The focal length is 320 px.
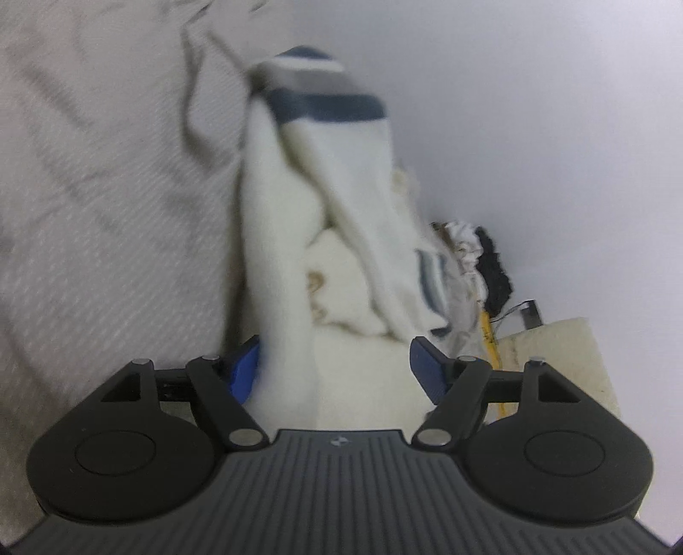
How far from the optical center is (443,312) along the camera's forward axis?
560 mm

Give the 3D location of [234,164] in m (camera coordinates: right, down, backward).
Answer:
(-0.083, -0.081, -0.234)

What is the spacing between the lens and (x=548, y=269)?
4.606 feet

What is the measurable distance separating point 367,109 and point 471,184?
3.579ft

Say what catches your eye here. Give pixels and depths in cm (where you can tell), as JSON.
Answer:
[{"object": "cream sweater", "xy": [299, 213]}, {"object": "grey sheet", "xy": [106, 205], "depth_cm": 14.5}]

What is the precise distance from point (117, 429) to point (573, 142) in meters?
1.554

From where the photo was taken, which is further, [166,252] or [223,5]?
[223,5]

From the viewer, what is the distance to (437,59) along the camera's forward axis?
3.341ft

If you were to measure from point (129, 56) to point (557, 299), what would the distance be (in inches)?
66.19

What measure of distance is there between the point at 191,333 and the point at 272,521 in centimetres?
14.4

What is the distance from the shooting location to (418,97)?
1.130 m

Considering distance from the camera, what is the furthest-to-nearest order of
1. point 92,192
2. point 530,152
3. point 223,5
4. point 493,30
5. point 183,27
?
point 530,152, point 493,30, point 223,5, point 183,27, point 92,192

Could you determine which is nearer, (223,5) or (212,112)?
(212,112)

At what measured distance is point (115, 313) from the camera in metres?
0.129

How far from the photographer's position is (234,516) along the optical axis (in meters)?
0.038

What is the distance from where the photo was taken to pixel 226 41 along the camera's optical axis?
0.908 feet

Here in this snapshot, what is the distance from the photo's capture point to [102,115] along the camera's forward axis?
0.498 ft

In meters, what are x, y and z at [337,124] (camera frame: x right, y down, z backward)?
(-0.003, -0.160, -0.336)
